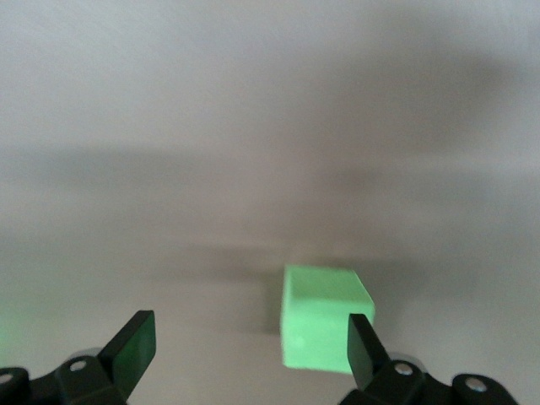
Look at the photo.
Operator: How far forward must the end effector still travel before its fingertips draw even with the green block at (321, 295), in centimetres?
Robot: 6.8 centimetres
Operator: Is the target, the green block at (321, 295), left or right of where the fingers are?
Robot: Right
